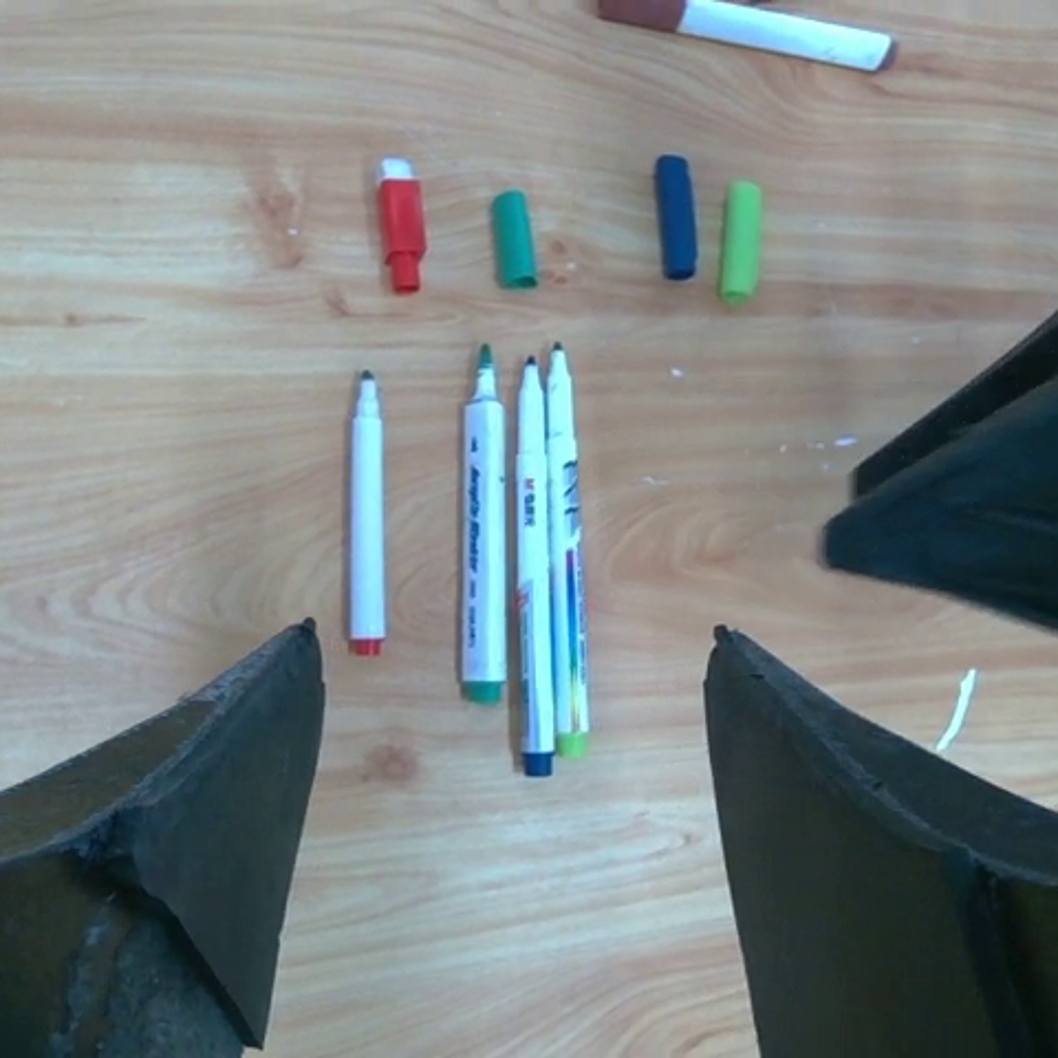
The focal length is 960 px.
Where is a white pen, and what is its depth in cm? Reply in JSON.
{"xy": [483, 419], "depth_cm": 29.6}
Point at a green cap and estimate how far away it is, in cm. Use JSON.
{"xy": [516, 258], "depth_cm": 30.7}
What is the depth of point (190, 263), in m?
0.28
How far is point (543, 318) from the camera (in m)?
0.32
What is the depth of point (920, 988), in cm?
7.1
